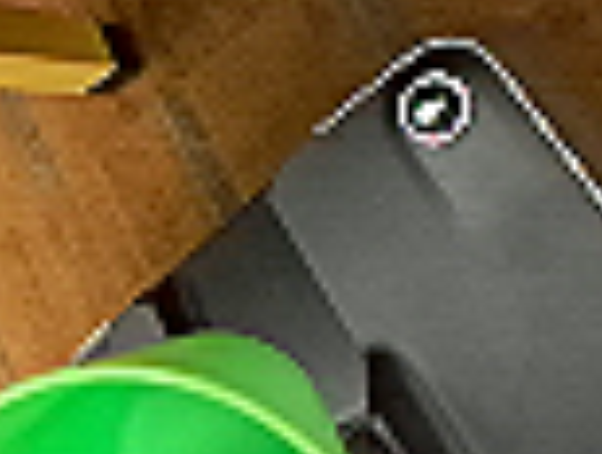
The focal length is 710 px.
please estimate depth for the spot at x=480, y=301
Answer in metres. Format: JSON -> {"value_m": 0.537}
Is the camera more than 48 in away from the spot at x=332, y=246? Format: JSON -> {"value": false}
